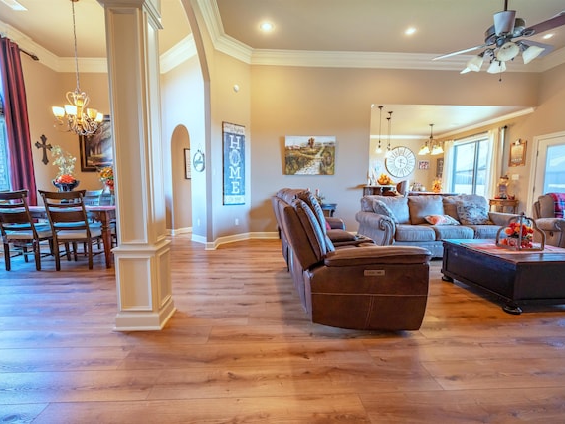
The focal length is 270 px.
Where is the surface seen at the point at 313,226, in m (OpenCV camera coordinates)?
(0.22, 0.10, 1.92)

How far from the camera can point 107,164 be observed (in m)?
5.44

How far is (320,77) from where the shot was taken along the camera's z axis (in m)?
5.09

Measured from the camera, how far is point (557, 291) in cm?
238

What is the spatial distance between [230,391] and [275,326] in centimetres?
69

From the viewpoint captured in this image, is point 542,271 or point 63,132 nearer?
point 542,271

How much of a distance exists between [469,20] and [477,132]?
4.40m

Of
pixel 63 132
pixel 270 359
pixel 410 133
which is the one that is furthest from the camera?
pixel 410 133

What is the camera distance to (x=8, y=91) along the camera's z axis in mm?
4088

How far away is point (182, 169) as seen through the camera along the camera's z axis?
581 cm

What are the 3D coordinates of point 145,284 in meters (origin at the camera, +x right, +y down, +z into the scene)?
(-1.03, 0.54, 1.97)

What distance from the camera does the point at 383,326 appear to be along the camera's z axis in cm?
193

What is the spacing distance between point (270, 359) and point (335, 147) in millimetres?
4321

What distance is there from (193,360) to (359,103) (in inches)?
200

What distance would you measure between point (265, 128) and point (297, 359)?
14.1 feet

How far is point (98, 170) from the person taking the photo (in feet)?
17.8

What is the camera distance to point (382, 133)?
8.73m

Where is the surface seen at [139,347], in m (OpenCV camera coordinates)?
(-0.97, 0.92, 1.78)

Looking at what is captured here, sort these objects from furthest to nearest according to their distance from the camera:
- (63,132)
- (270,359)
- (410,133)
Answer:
1. (410,133)
2. (63,132)
3. (270,359)

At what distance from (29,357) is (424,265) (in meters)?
2.66

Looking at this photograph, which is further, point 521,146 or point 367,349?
point 521,146

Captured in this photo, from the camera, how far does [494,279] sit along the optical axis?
99.6 inches

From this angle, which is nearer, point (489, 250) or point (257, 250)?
point (489, 250)
